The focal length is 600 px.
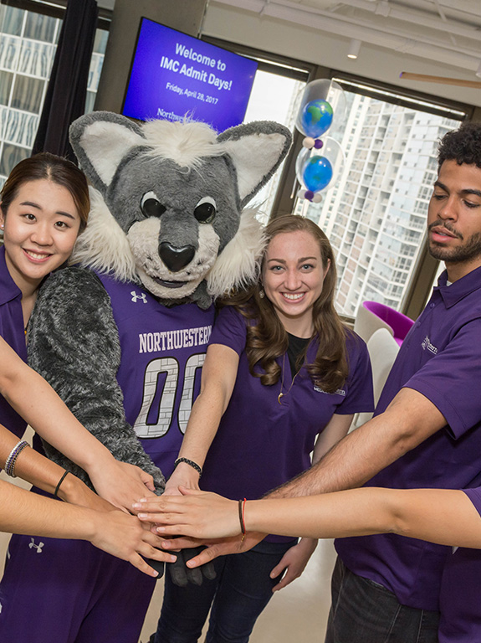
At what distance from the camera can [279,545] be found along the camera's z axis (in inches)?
69.7

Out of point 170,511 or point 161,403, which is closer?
point 170,511

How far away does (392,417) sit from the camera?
137cm

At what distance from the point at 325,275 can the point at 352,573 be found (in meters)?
0.86

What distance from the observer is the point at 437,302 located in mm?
1698

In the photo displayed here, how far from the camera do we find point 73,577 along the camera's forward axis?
141cm

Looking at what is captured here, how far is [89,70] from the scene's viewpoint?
17.0ft

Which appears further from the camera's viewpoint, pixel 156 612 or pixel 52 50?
pixel 52 50

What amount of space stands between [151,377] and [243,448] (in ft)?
1.14

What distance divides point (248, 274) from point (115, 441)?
1.98 feet

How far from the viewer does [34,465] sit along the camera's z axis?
1312mm

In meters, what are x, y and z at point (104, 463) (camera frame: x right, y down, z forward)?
(-0.31, 0.32, 1.35)

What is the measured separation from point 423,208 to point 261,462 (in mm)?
6077

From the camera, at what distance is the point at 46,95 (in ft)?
16.8

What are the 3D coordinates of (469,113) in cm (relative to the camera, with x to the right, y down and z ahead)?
(255, -232, 666)

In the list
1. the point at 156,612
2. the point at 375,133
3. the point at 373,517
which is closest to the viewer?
the point at 373,517

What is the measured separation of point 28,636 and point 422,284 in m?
6.42

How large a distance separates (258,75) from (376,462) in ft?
18.5

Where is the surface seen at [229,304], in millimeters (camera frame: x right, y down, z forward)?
(-32, -50, 1736)

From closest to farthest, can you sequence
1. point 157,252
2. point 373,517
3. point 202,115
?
point 373,517 < point 157,252 < point 202,115

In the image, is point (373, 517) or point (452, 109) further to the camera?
point (452, 109)

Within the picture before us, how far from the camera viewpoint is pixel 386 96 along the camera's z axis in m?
6.58

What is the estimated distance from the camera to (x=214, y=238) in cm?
160
